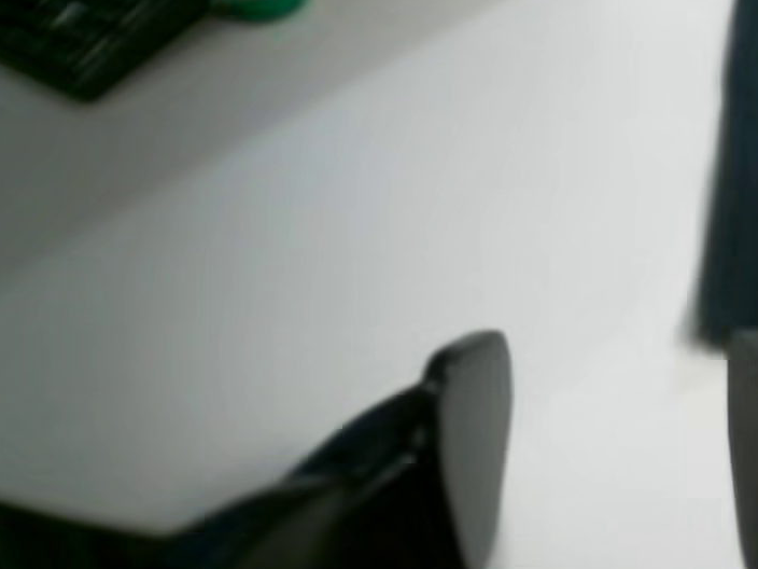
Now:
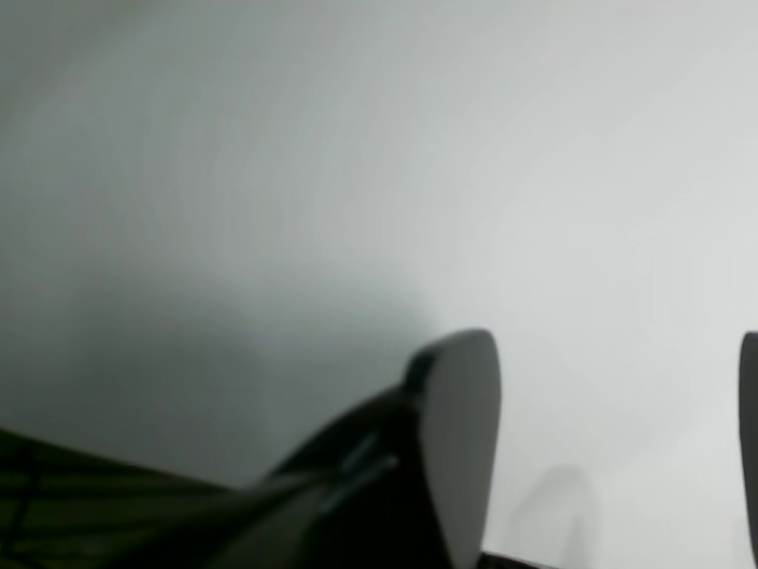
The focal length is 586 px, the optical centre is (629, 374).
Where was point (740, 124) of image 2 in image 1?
[581, 189]
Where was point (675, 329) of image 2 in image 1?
[514, 334]
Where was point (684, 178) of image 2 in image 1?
[533, 227]
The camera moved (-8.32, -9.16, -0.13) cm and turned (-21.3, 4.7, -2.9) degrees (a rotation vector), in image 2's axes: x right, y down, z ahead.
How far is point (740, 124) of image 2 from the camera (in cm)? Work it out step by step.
Same point in image 1: (581, 189)
Lens distortion: small
With the camera's turn undone = (581, 189) rotated by (21.3, -4.7, 2.9) degrees = (533, -106)
Shift in y = -106 - 124 = -230 px
Pixels from centre = -106 - 374 = -480 px
Depth = (focal length × move down - pixels from centre × move ahead) / shift = (586 × (-9.16) - (-480) × (-0.13)) / (-230) = (-5367.76 - 62.4) / (-230) = -5430.16 / (-230) = 23.6 cm
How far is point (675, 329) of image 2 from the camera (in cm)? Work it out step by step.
Same point in image 1: (514, 334)
Lens distortion: small
With the camera's turn undone = (514, 334) rotated by (21.3, -4.7, 2.9) degrees = (456, 86)
Shift in y = 86 - 329 = -243 px
Pixels from centre = 86 - 374 = -288 px
Depth = (focal length × move down - pixels from centre × move ahead) / shift = (586 × (-9.16) - (-288) × (-0.13)) / (-243) = (-5367.76 - 37.44) / (-243) = -5405.2 / (-243) = 22.2 cm
